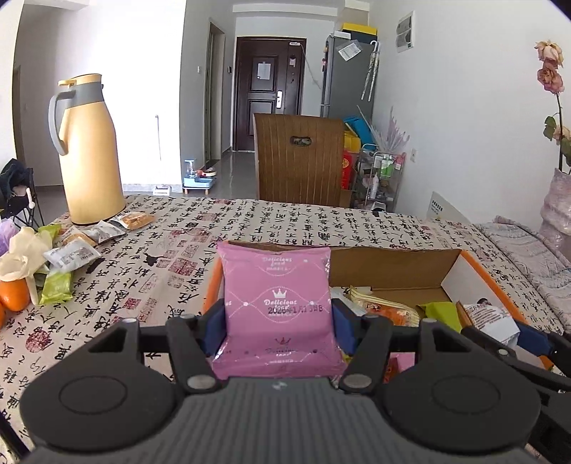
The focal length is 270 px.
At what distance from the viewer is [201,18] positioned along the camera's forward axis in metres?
2.129

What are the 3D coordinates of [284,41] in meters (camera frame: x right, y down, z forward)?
(0.069, -3.257, 3.524)

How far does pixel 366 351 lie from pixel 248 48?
480.9 cm

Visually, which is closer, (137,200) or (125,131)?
(137,200)

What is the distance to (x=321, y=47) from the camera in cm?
351.4

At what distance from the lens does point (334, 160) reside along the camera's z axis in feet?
3.539

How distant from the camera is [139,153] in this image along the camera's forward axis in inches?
95.23

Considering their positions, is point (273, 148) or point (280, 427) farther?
point (273, 148)

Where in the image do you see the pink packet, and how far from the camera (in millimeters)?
[276, 307], 136 millimeters

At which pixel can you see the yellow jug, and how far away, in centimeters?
(87, 150), 38.9 centimeters

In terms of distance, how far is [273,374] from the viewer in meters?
0.121

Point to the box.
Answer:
[392, 266]

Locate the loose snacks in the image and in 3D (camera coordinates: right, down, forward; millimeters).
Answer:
(75,250), at (-307, 17, 311)

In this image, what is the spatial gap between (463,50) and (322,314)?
5.082 ft

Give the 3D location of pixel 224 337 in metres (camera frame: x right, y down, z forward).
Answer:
(-0.028, 0.050, 0.125)

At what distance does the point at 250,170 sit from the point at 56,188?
276.3 cm

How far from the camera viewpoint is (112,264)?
0.345m

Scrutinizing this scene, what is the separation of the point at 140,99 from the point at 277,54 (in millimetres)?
2627

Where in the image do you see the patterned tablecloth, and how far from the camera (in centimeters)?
[249, 221], 49.5 centimeters

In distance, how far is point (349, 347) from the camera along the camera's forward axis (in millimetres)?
105

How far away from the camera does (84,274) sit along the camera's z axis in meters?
0.316

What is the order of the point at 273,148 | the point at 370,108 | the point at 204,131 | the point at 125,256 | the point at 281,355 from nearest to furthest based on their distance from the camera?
the point at 281,355 < the point at 125,256 < the point at 273,148 < the point at 370,108 < the point at 204,131
